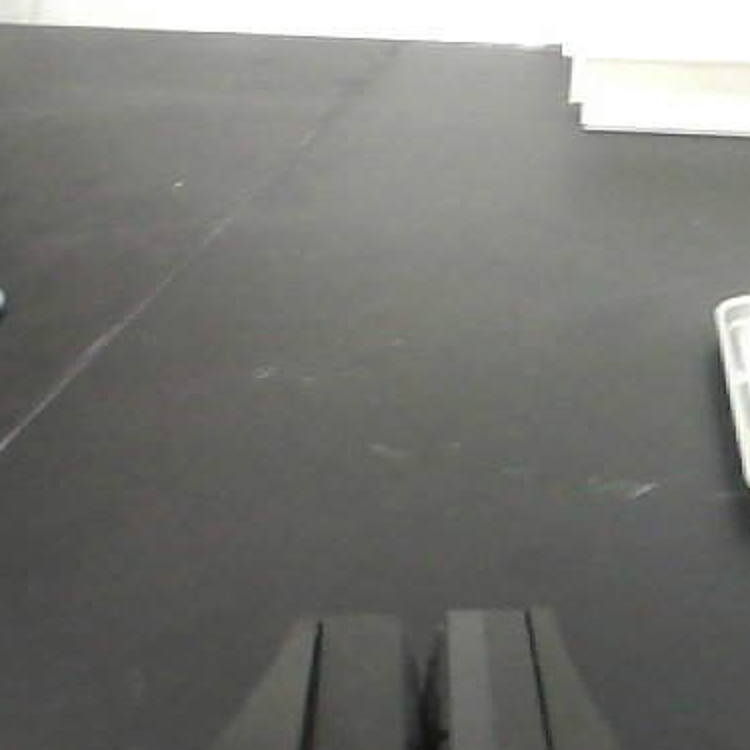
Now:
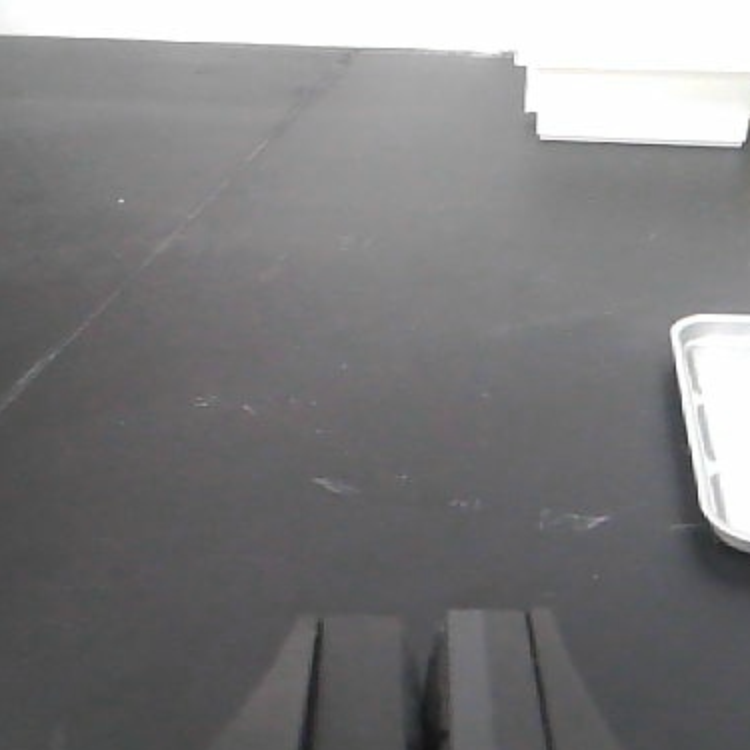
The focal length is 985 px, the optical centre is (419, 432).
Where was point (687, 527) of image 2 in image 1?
[730, 495]
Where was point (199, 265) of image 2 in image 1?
[254, 245]
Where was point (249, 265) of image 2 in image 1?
[302, 246]
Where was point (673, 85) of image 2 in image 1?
[719, 75]
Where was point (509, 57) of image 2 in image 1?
[555, 49]
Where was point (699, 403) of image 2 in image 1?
[743, 380]
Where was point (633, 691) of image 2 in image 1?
[679, 645]
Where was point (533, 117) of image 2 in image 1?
[578, 107]
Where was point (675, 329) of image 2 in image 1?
[719, 309]
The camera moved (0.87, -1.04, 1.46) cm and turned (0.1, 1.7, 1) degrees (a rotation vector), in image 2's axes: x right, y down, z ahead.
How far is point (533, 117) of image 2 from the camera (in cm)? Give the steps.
In image 1: (578, 107)
Lens distortion: small
Corrected for the turn = (578, 107) rotated by (-0.1, -1.7, -1) degrees = (542, 108)
Parallax in x = 542 - 533 = 9 px, too small to triangulate
Estimated depth: about 70.3 cm
